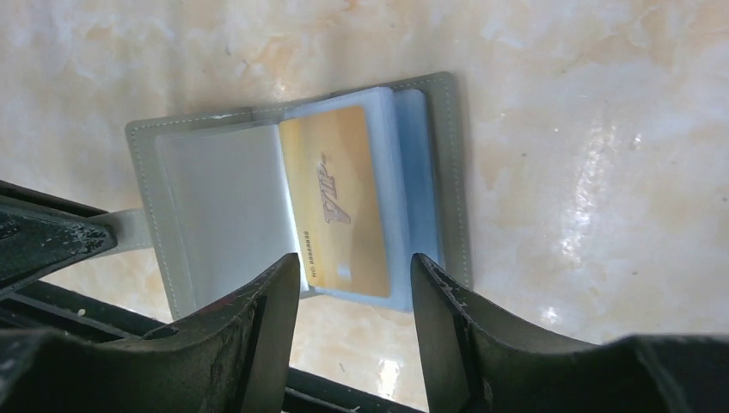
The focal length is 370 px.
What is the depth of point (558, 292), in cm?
17.2
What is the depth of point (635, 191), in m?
0.153
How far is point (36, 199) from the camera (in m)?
0.162
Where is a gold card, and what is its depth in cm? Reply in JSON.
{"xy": [325, 139], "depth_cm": 16.4}
